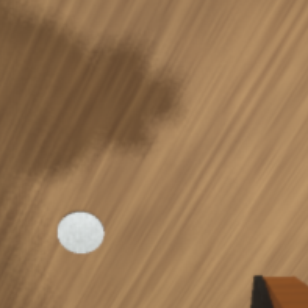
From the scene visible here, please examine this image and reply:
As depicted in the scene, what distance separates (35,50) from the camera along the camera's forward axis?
0.20 metres

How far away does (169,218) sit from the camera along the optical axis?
226mm

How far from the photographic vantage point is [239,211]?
228 mm

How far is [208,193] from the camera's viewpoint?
22.3cm

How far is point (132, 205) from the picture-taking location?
0.22 meters
